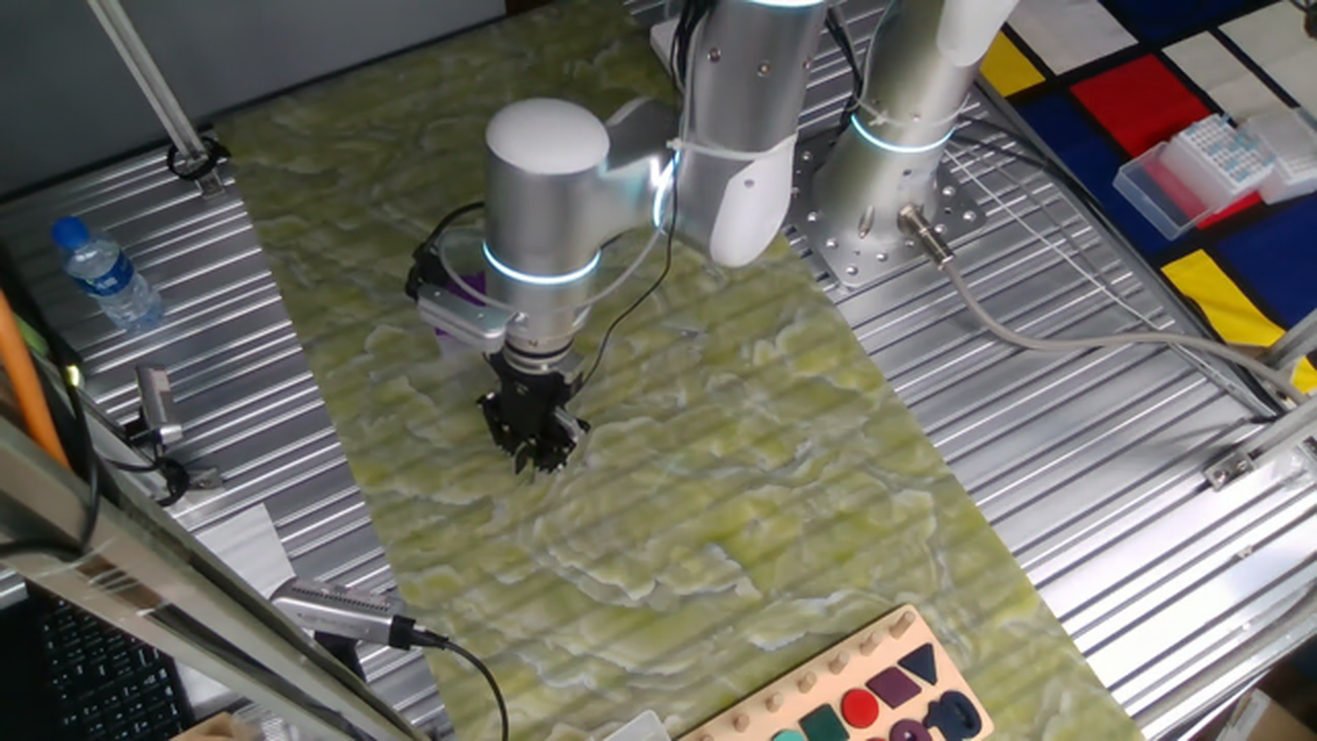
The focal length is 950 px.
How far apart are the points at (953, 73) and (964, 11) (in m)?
0.099
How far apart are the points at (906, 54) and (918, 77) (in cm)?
2.8
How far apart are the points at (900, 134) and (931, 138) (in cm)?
3.8
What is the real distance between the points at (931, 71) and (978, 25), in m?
0.071
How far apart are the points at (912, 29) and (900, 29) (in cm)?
1.8
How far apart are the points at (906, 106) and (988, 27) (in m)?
0.118
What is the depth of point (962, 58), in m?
0.961
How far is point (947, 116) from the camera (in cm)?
104.3
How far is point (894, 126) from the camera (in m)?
1.052
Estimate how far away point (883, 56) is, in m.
1.001
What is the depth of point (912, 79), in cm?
99.0
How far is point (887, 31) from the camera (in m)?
0.990
